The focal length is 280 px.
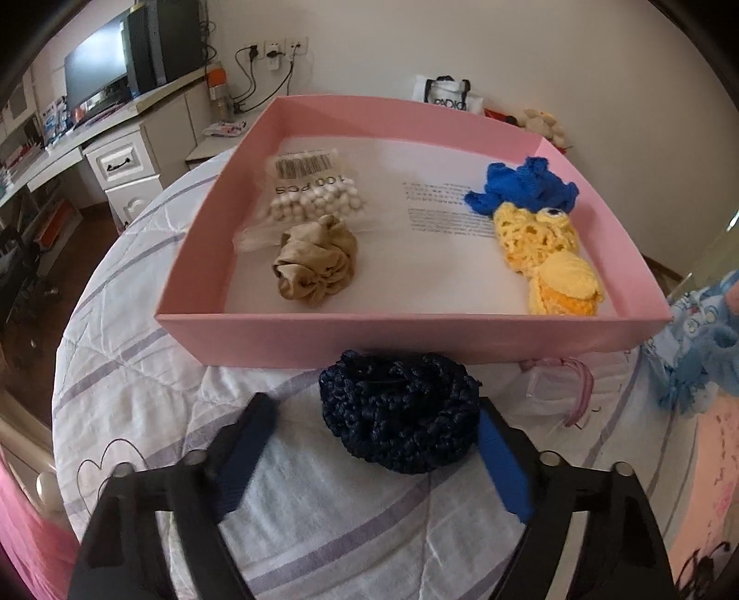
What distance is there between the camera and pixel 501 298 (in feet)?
0.542

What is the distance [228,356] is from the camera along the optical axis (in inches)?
4.64

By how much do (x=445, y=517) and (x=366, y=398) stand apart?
2.59 inches

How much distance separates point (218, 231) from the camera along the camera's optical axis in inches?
5.51

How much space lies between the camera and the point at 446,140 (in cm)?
26.7

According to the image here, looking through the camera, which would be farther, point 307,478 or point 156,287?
point 156,287

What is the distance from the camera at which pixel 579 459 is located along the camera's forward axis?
118mm

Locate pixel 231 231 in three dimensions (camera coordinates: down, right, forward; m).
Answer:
(-0.056, -0.088, 0.156)

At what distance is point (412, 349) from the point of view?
118 millimetres

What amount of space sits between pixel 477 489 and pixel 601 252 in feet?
0.704

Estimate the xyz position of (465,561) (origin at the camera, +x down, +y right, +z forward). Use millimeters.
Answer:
(104, 39, 92)

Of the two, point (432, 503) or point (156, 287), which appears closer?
point (432, 503)

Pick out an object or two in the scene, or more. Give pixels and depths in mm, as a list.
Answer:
- tan fabric scrunchie [317, 268]: 137 mm
- pink tray [407, 330]: 104 mm

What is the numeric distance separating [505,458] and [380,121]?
313mm

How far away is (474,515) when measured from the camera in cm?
10.4

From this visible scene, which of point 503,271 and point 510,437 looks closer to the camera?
point 510,437

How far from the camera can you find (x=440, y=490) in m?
0.110

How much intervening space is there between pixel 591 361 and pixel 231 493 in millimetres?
195
